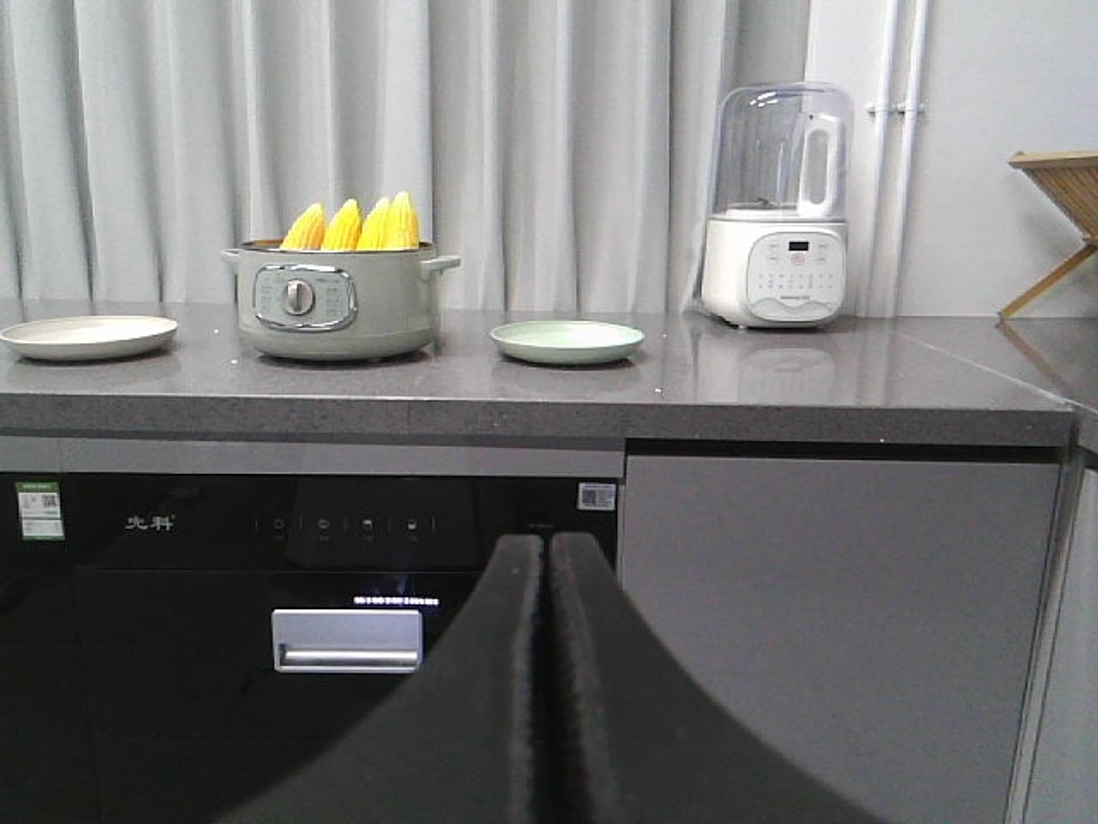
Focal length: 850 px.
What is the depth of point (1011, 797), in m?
1.01
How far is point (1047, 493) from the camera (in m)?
0.92
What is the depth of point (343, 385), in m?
0.93
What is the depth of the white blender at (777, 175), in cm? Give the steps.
True span: about 35.9 cm
Opposite edges: (772, 324), (781, 84)
Span in the image = sqrt((781 - 772)^2 + (324 - 84)^2) = 240 px
Distance from the camera = focal length * true span / span in the image = 850 * 35.9 / 240 = 127.1 cm
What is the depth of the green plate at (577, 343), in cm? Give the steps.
True span: about 17.5 cm
Opposite edges: (496, 343), (639, 343)
Span in the image = 639 - 496 = 143 px
Distance from the camera = focal length * true span / span in the image = 850 * 17.5 / 143 = 104.0 cm
